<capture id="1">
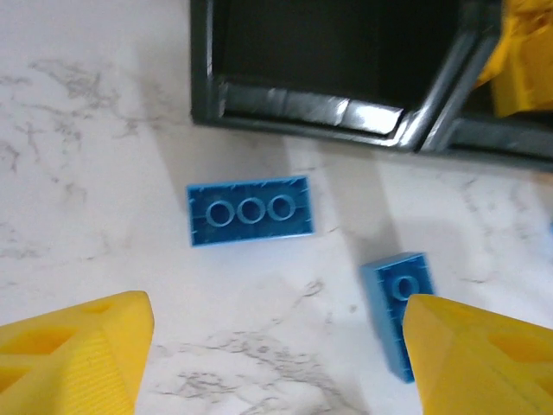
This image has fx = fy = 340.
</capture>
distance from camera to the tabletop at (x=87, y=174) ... 18.6 centimeters
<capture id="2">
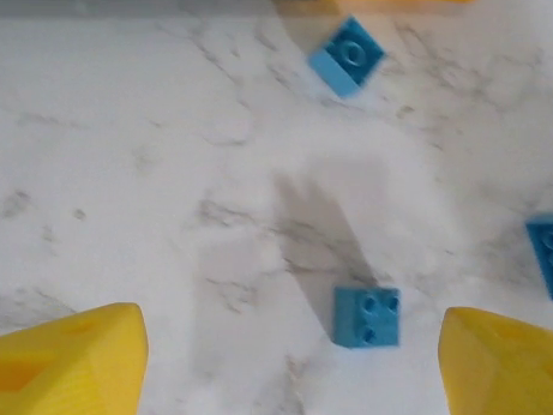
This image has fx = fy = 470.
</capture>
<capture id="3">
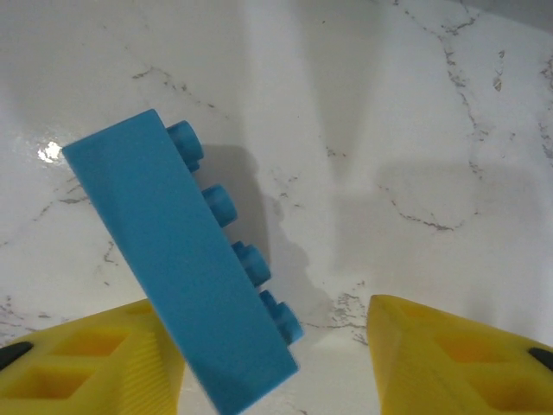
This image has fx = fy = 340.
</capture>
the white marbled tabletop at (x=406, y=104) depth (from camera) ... 10.5 centimeters
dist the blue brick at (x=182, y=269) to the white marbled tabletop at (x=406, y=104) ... 8.3 centimeters
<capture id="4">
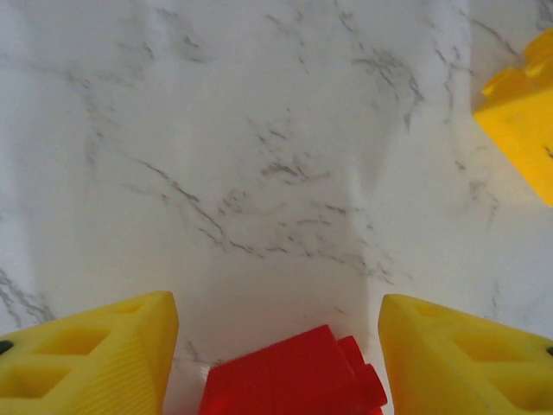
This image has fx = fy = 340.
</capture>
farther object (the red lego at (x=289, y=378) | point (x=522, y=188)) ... point (x=522, y=188)
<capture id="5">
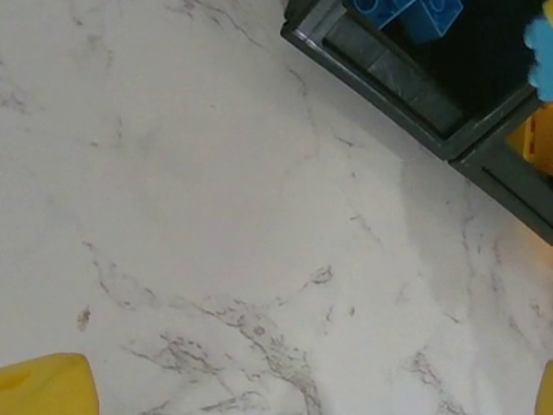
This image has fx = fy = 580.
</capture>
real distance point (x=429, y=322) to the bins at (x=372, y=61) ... 15.5 centimeters
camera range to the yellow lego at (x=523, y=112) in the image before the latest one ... 8.5 centimeters
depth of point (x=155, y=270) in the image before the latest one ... 10.0 centimeters
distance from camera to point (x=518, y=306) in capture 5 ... 38.5 centimeters
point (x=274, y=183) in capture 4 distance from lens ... 10.0 centimeters
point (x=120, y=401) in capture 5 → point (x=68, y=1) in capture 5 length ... 15.2 centimeters
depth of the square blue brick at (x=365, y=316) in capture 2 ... 25.0 centimeters
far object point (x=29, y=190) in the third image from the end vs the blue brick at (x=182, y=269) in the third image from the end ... point (x=29, y=190) in the third image from the end
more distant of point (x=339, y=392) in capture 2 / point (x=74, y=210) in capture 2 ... point (x=339, y=392) in capture 2
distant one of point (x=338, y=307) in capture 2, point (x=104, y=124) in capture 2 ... point (x=338, y=307) in capture 2
